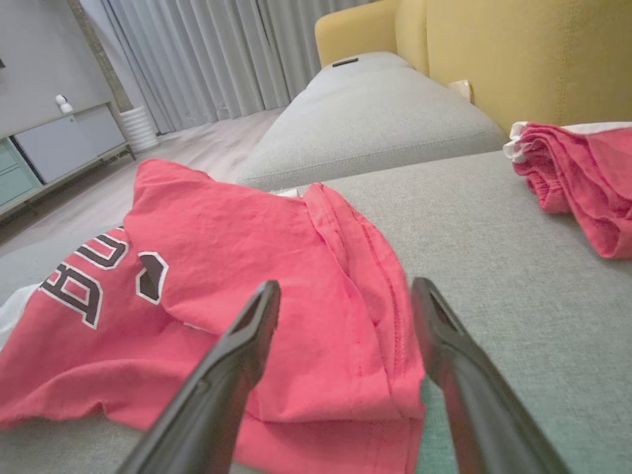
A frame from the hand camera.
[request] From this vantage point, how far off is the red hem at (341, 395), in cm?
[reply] 14.0
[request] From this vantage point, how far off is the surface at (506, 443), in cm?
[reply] 5.2
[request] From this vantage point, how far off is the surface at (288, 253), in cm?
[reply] 23.7
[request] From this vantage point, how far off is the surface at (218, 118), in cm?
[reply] 388.3
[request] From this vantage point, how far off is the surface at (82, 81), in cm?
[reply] 304.5
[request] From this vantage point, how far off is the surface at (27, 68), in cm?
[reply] 254.6
